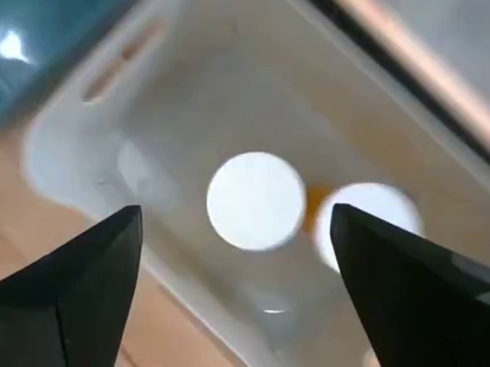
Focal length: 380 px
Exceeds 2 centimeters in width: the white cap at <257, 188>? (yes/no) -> yes
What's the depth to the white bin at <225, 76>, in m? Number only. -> 0.245
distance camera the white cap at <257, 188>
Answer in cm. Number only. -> 17.7
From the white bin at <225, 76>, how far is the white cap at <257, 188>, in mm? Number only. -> 96
